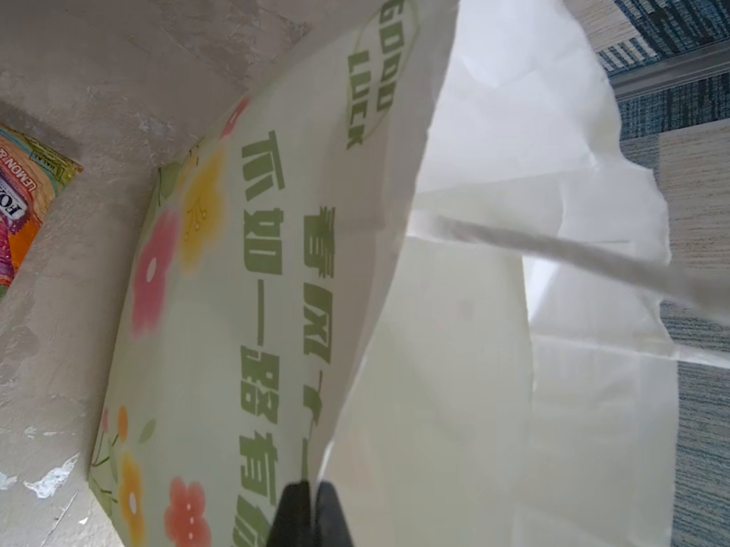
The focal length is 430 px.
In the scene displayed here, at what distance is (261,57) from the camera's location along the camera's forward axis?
354 millimetres

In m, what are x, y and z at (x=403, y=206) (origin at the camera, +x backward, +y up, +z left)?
(-0.090, 0.013, -0.007)

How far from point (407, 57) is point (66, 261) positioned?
25.7cm

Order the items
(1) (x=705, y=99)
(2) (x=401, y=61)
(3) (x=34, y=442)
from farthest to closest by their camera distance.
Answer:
(1) (x=705, y=99) → (3) (x=34, y=442) → (2) (x=401, y=61)

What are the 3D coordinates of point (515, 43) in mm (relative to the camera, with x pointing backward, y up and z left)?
(-136, 65, -44)

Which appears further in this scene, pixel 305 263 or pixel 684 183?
pixel 684 183

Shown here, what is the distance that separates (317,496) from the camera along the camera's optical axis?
87 mm

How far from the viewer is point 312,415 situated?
0.326 feet

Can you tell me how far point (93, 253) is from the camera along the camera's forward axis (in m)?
0.265

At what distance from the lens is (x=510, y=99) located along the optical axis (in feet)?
0.504

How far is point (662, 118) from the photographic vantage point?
749 mm

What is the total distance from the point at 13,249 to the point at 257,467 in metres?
0.205

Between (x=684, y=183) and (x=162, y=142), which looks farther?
(x=684, y=183)

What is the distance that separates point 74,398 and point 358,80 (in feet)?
0.878

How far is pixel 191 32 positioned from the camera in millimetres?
312

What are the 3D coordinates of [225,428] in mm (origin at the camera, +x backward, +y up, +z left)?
(-127, -44, 43)

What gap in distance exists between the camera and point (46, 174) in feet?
0.737

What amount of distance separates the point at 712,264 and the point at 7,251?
841 millimetres

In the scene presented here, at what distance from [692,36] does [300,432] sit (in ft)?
2.702

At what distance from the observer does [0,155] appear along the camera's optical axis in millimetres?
206

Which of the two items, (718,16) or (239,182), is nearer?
(239,182)

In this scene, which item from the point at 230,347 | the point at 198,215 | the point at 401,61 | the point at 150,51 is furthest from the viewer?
the point at 150,51

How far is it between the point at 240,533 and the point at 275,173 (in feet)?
0.318
